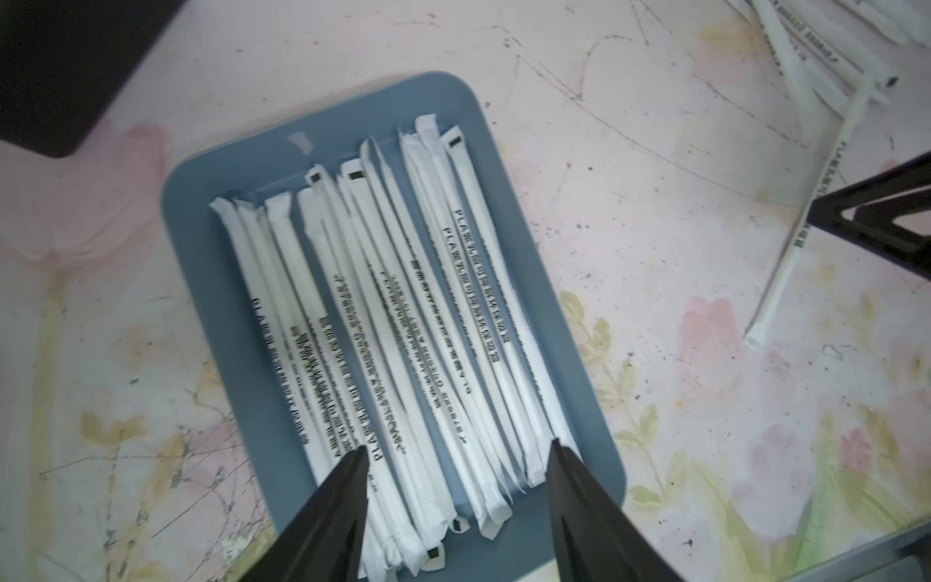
Laterally, the box at (221, 322) lies away from the gripper tips by 13cm left.
Projected onto the approach axis, the distance from the fingertips to the box at (221, 322) comes to 8cm.
